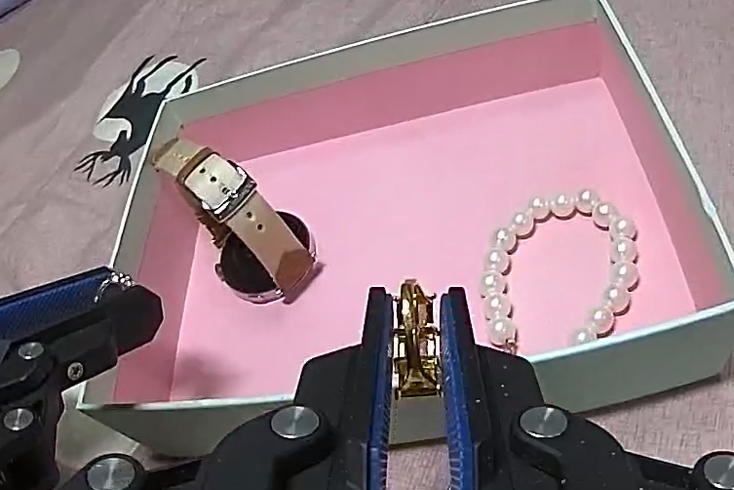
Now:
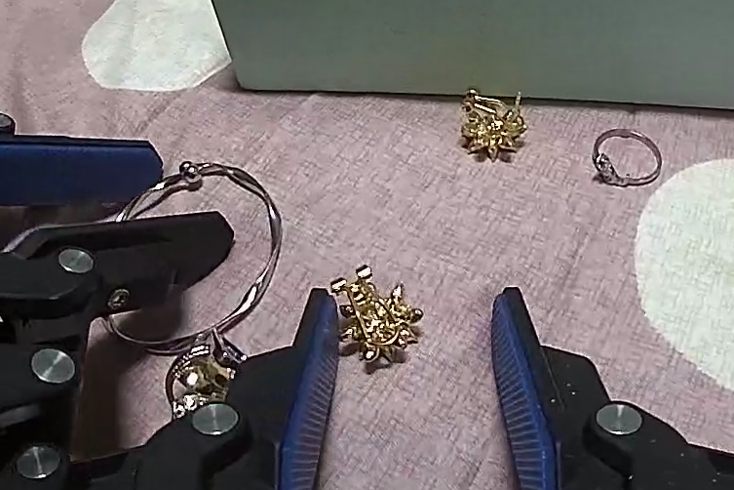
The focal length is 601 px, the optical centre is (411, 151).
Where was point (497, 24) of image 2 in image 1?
hidden
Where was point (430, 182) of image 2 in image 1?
out of view
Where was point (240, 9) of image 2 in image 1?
[130, 430]
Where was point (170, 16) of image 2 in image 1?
hidden
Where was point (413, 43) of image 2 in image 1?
hidden
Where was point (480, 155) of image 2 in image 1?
out of view
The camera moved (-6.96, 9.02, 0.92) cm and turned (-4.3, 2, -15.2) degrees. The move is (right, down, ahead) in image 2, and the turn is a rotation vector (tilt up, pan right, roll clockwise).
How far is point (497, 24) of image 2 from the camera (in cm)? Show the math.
In image 1: hidden, so can't triangulate
Depth ≈ 15.3 cm
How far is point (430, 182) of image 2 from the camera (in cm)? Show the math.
In image 1: out of view, so can't triangulate
Depth ≈ 15.3 cm
